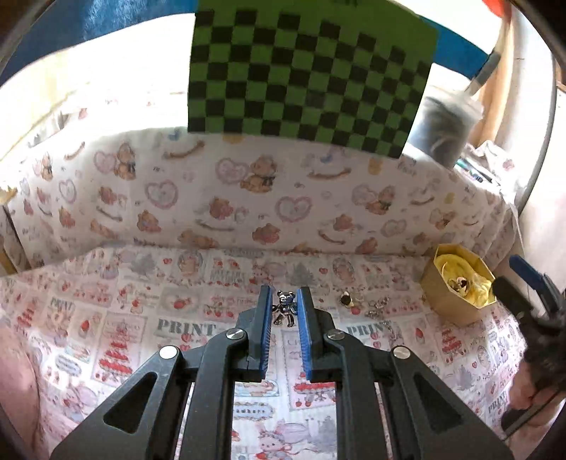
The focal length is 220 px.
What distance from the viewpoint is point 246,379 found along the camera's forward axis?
0.220 ft

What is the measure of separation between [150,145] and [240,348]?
0.17 metres

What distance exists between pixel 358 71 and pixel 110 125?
0.23 meters

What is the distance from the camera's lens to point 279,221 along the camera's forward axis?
0.23m

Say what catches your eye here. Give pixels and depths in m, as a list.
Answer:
- desk [106,318]: 0.148 m
- box [456,283]: 0.230 m
- checkered cube [308,78]: 0.113 m

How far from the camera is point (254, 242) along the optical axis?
0.794 feet

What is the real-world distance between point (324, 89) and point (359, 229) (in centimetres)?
16.5

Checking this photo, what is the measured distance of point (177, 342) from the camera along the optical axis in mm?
151

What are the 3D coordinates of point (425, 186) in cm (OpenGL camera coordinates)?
(16.7, 5.8, -20.8)

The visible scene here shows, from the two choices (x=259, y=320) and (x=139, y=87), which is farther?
(x=139, y=87)

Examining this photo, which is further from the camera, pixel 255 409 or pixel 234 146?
pixel 234 146

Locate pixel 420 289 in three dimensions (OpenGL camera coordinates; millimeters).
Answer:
(186, -72, -242)

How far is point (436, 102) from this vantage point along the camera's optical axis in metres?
0.17

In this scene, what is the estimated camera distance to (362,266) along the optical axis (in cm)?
25.7

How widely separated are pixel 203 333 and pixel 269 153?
161mm

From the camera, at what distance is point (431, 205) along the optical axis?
22.8cm

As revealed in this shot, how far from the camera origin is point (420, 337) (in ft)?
0.61

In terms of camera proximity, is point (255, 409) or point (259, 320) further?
point (255, 409)
